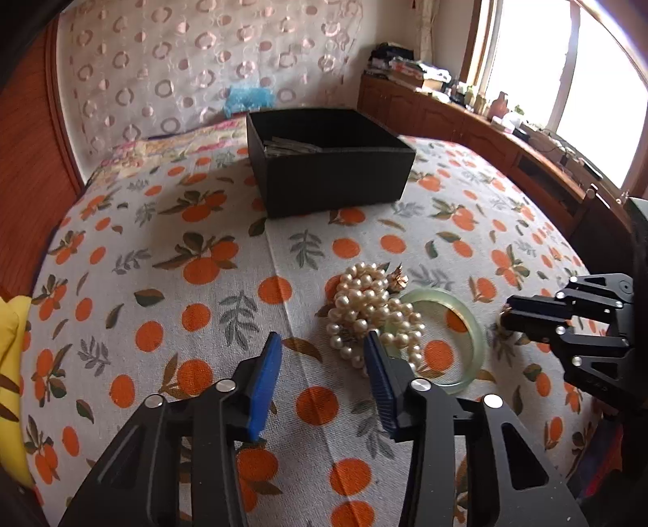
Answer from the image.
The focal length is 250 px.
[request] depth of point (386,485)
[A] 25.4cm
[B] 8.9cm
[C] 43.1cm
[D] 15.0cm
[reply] [B] 8.9cm
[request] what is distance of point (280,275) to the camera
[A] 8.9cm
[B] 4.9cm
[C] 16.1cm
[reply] [C] 16.1cm
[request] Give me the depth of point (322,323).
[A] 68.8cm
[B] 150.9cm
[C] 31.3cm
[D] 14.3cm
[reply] [D] 14.3cm
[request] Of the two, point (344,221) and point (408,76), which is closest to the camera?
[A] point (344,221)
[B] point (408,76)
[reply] [A] point (344,221)
